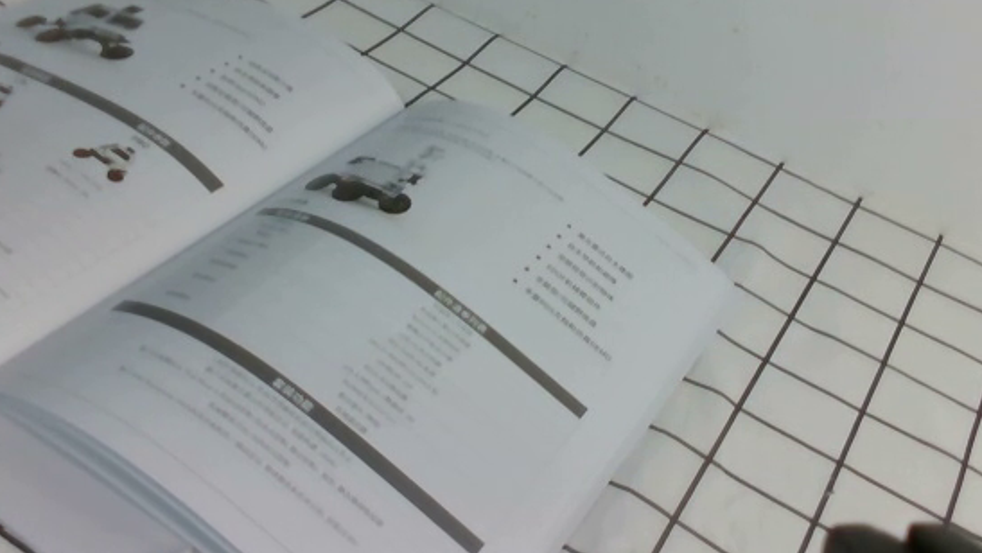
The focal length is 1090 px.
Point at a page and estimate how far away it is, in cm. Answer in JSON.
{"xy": [390, 381], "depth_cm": 42.2}
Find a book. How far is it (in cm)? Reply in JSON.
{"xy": [286, 325], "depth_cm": 42.6}
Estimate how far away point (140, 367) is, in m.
0.398
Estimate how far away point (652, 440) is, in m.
0.457
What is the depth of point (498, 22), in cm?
67.4
